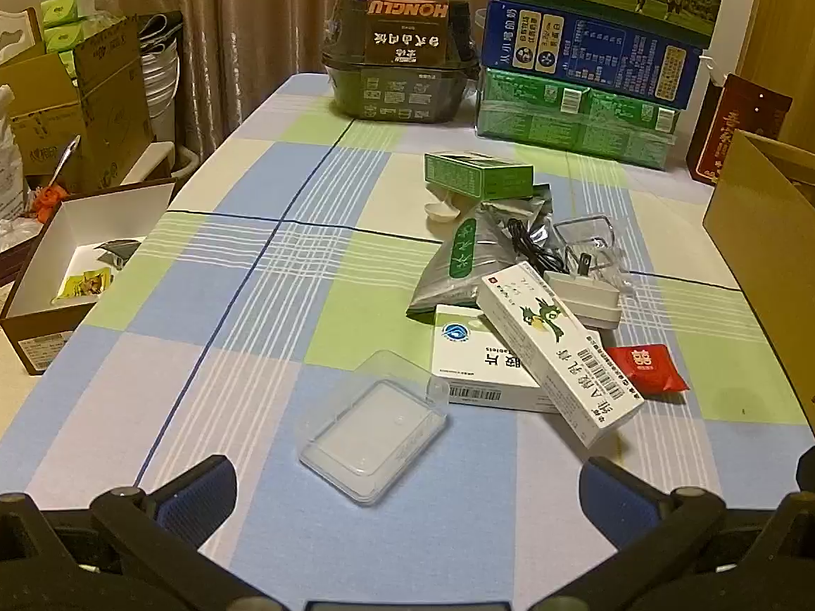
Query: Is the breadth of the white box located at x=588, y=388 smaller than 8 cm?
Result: Yes
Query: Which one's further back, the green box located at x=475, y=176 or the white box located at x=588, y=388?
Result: The green box
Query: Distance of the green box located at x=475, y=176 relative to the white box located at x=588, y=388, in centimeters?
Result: 23.8 cm
